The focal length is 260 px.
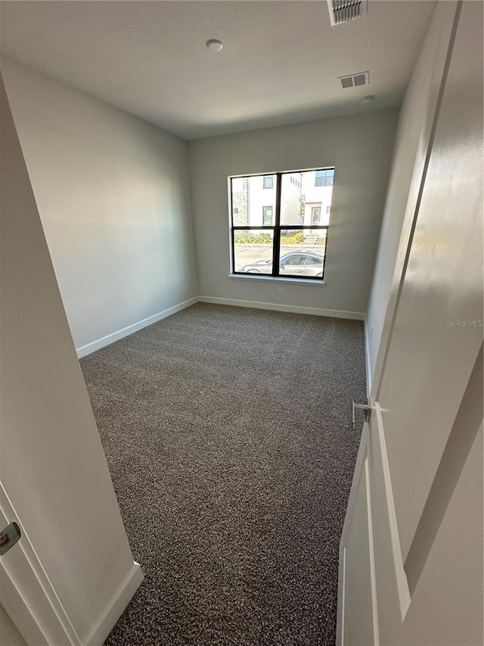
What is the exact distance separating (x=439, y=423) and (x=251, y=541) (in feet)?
4.47

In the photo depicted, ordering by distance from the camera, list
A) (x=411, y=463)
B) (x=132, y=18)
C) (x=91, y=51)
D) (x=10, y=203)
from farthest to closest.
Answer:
(x=91, y=51) → (x=132, y=18) → (x=10, y=203) → (x=411, y=463)

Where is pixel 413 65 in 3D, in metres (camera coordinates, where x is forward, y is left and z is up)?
(2.26, -1.51, 2.27)

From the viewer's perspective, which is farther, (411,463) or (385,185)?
(385,185)

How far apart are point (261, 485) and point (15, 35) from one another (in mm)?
3626

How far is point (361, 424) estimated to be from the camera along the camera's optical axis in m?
2.03

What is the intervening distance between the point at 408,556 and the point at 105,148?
407 cm

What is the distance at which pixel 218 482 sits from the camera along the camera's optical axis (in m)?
1.60

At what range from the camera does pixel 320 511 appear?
4.69ft

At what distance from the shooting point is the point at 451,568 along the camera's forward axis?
277mm

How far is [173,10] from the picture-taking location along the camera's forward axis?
169 cm

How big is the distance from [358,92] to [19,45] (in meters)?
3.12

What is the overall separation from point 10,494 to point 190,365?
2.30 meters

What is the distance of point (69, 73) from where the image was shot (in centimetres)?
238

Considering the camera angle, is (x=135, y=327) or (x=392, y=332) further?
(x=135, y=327)

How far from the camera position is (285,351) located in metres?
3.21

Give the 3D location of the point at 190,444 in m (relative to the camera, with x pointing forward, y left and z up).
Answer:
(1.87, 0.37, -0.89)

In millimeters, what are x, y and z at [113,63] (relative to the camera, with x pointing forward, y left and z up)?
(2211, 1107, 2239)

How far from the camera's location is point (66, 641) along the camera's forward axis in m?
0.72

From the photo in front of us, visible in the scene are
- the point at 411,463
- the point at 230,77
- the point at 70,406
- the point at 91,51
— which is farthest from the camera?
the point at 230,77

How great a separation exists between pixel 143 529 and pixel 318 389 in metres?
1.73

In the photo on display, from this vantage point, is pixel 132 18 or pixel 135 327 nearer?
pixel 132 18

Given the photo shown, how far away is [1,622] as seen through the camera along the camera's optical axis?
1.82ft
